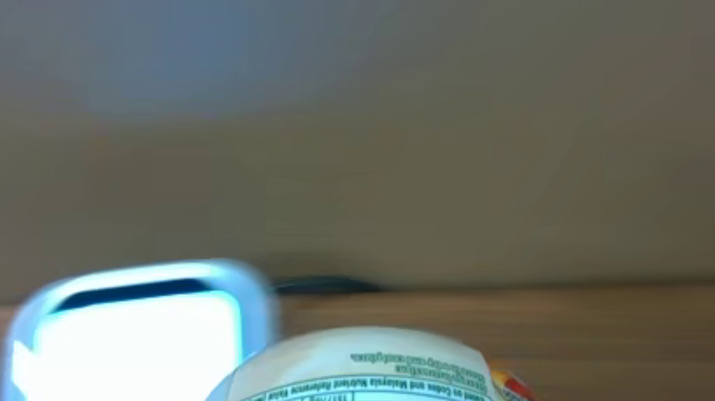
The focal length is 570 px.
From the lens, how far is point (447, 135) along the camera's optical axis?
0.748 feet

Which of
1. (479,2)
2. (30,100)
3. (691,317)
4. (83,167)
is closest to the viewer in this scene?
(479,2)

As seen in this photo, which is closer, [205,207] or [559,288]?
[205,207]

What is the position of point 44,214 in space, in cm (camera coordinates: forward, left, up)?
(26.6, 14.5, -0.7)

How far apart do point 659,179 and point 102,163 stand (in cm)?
23.8

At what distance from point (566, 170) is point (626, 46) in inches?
2.37

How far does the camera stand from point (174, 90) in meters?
0.215

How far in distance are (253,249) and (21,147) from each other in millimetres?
108

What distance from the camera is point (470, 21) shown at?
19.1cm

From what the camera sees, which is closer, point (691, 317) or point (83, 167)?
point (83, 167)

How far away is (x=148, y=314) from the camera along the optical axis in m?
0.199

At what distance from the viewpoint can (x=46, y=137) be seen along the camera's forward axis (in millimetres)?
232

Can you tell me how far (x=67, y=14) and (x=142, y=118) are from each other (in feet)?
0.148

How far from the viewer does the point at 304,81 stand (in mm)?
210

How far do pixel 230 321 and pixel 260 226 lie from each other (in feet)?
0.260

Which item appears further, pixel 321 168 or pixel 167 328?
pixel 321 168

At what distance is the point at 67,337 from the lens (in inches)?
7.74

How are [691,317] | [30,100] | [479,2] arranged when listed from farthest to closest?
[691,317]
[30,100]
[479,2]

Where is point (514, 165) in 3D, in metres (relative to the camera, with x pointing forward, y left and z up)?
(0.239, -0.066, 0.014)

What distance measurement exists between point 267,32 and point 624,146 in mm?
147

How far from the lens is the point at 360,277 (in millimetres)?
301

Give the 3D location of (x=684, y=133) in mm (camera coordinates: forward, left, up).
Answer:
(224, -130, 26)

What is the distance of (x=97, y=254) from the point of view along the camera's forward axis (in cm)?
28.8
